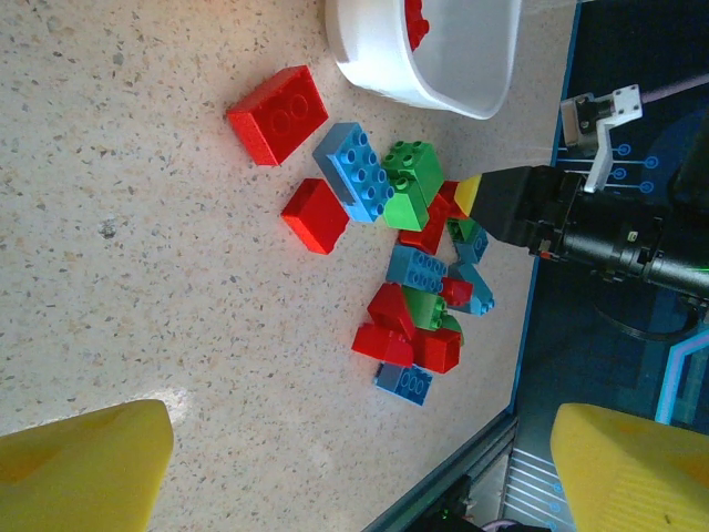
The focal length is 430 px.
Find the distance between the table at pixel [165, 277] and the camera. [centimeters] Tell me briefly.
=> Roughly 21.2 centimetres from the viewpoint.
